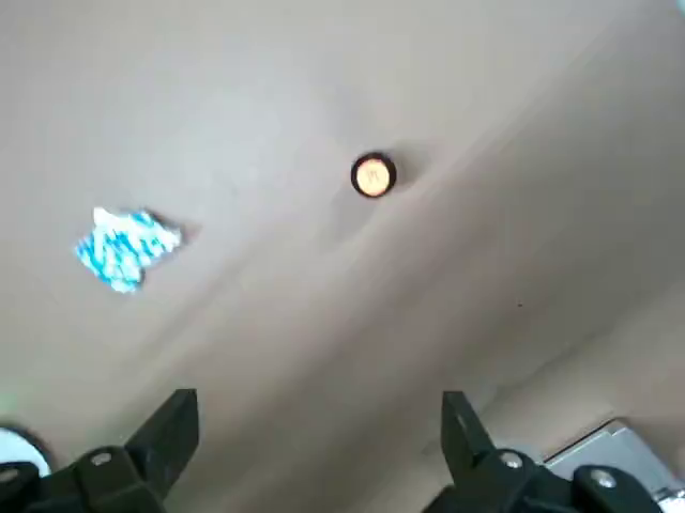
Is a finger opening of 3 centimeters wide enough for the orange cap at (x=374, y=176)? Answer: No
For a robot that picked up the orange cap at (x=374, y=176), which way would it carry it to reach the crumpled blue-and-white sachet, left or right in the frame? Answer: left
